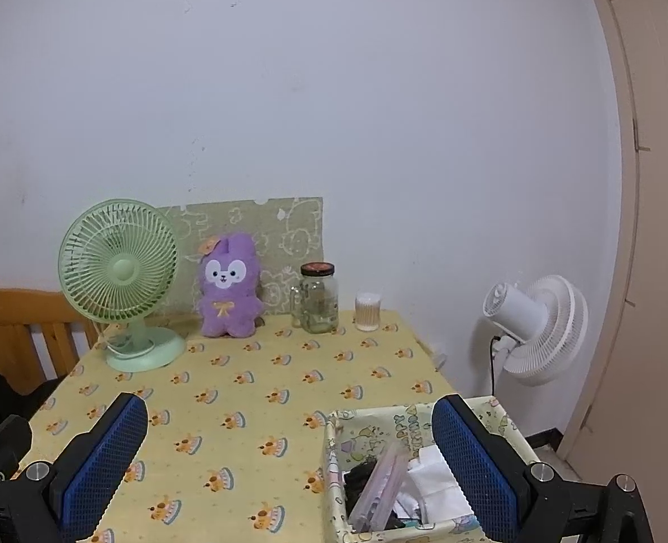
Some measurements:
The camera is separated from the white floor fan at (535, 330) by 74.0 cm.
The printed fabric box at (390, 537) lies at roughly 19.0 cm from the camera.
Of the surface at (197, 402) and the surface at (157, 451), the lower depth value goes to the surface at (157, 451).
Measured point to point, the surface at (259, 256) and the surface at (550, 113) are 93.9 cm apart.
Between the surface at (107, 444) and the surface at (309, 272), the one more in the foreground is the surface at (107, 444).
